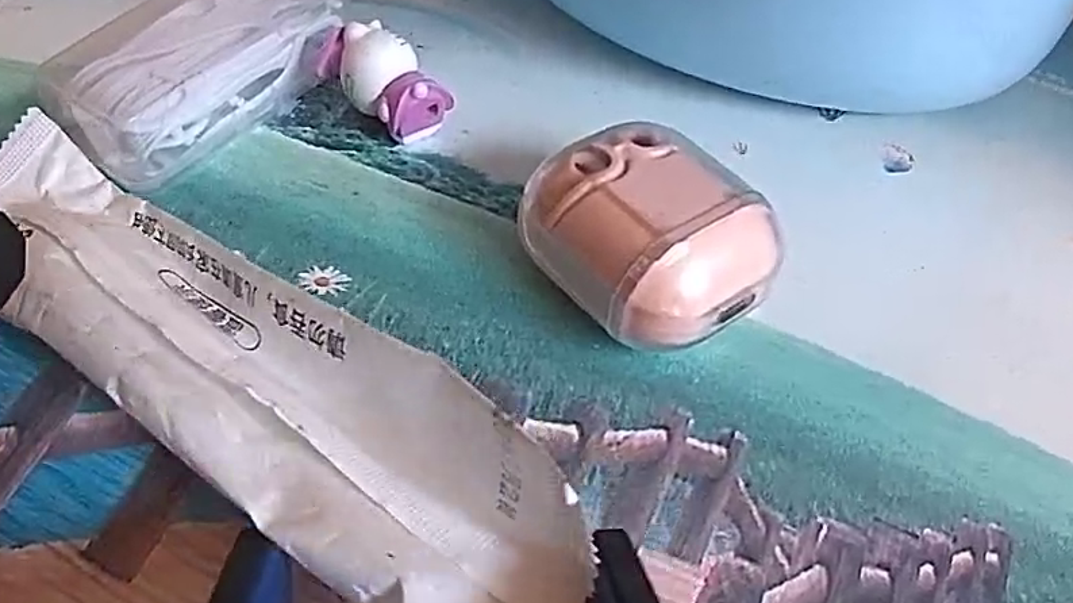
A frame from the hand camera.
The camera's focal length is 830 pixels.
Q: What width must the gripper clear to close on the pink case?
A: Approx. 5 centimeters.
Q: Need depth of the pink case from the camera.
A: Approx. 14 centimeters.
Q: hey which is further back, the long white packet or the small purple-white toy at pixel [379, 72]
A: The small purple-white toy.
